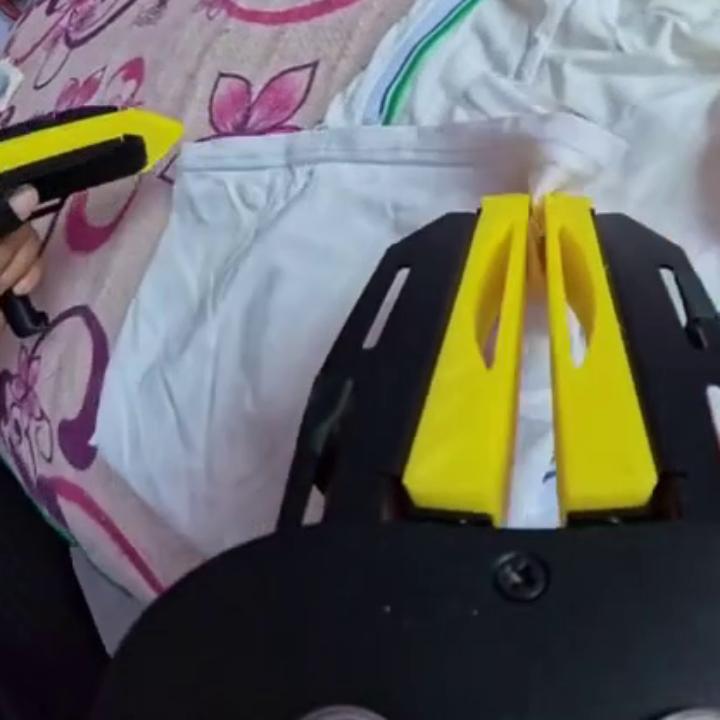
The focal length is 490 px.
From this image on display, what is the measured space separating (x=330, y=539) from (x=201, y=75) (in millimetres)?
409

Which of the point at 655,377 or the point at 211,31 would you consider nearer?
the point at 655,377

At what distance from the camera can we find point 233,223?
27.9 centimetres

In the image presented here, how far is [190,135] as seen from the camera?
34.7cm

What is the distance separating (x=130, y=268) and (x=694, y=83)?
37.0cm

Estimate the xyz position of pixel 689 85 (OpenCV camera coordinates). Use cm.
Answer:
(14.1, -11.6, 15.3)

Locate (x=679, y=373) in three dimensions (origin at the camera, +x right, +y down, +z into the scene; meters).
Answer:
(0.049, 0.005, 0.066)

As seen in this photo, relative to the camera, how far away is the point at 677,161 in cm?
15.7

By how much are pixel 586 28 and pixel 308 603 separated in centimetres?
24.5

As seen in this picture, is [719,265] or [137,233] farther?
[137,233]

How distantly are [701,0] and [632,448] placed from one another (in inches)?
9.21

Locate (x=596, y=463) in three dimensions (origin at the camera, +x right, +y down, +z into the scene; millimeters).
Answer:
(31, 16, 63)

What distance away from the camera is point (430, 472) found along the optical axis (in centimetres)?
7.0

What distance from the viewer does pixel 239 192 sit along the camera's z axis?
0.913 feet

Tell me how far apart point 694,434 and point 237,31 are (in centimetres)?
42.9

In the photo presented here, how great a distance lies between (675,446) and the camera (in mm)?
60

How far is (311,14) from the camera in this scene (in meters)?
0.309

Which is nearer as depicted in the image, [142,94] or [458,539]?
[458,539]

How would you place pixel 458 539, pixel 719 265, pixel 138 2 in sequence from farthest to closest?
pixel 138 2, pixel 719 265, pixel 458 539

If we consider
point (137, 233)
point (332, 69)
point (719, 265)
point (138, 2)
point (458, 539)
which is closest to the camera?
point (458, 539)

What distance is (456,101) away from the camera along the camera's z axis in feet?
0.730

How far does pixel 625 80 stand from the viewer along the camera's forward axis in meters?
0.170
